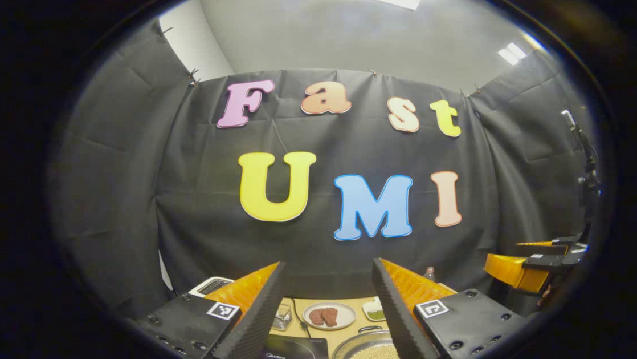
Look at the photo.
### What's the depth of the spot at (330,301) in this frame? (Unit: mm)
The camera is 702 millimeters from the spot at (330,301).

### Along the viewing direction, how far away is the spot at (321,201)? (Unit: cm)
About 79.8 centimeters.

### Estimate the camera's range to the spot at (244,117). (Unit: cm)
That's 85.7 centimeters.

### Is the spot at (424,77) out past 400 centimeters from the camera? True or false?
False

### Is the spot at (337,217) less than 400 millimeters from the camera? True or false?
False

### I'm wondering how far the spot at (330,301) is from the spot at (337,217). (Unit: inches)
That's roughly 19.4 inches.

